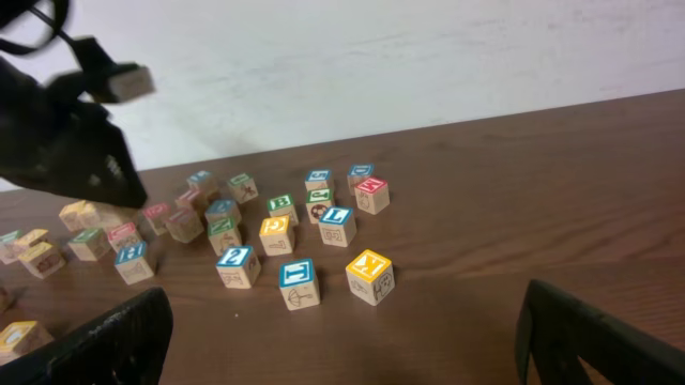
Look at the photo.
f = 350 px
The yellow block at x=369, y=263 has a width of 2.7 centimetres.
